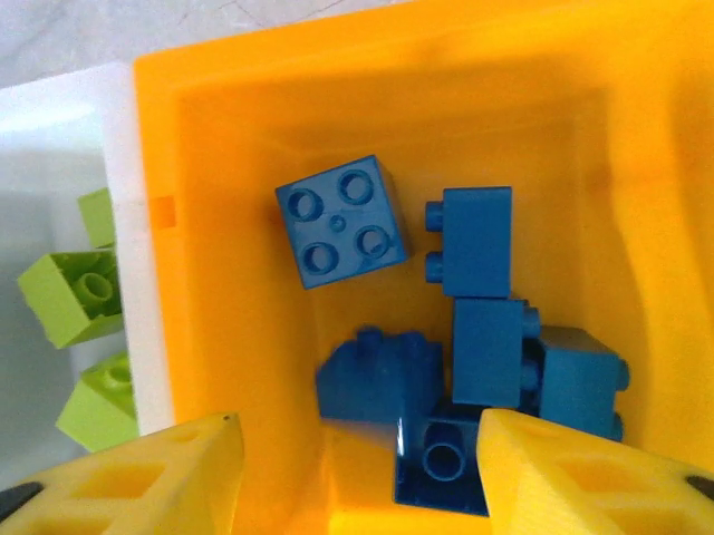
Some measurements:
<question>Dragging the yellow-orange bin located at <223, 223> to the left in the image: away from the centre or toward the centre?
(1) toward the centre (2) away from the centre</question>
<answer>2</answer>
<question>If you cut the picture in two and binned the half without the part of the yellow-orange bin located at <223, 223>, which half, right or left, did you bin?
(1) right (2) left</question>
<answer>1</answer>
